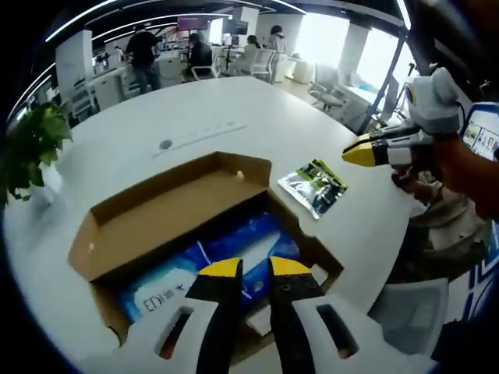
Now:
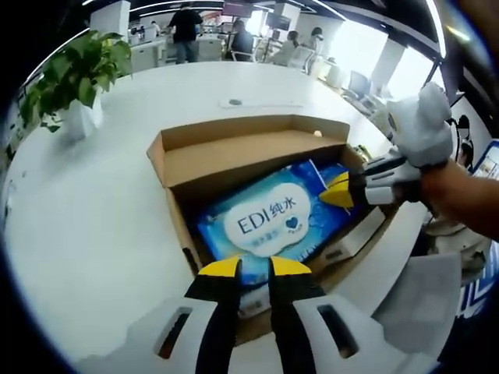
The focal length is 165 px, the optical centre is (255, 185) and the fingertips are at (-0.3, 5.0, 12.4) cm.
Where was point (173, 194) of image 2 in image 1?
[95, 285]
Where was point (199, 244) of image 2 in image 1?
[124, 317]
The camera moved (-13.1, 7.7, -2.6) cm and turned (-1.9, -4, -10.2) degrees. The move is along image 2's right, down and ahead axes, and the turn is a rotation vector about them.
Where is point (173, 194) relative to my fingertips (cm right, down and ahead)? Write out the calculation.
In image 1: (95, 285)
Lens distortion: too large to triangulate
Estimated depth ≈ 15.0 cm
Right of the camera ≈ -8.2 cm
Down from the camera ≈ 0.9 cm
Offset = (right, down, depth) − fingertips = (-8.2, 0.9, 15.0) − (-0.3, 5.0, 12.4) = (-7.9, -4.1, 2.6) cm
Would the fingertips close on that exact spot? no
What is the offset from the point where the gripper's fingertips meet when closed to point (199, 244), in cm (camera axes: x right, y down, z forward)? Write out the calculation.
In image 1: (124, 317)
Lens distortion: too large to triangulate
Estimated depth ≈ 19.0 cm
Right of the camera ≈ -7.0 cm
Down from the camera ≈ 7.4 cm
Offset = (right, down, depth) − fingertips = (-7.0, 7.4, 19.0) − (-0.3, 5.0, 12.4) = (-6.7, 2.4, 6.6) cm
Would the fingertips close on that exact spot? no
